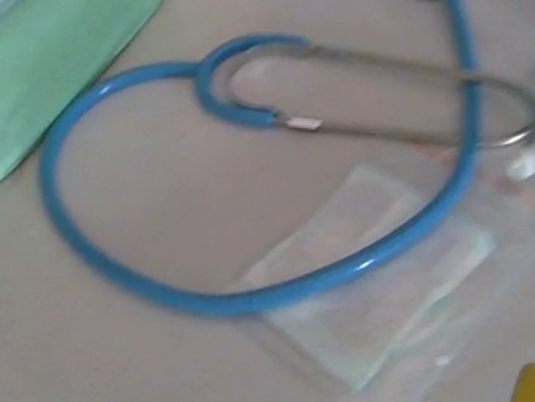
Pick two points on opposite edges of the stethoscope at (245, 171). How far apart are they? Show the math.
True size ≈ 21.8 cm
Edges: (72, 246), (481, 71)
Size in pixels = √((481 - 72)² + (246 - 71)²) = 445 px
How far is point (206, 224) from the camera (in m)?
0.30
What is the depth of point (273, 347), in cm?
25.3
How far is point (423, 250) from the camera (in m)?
0.26
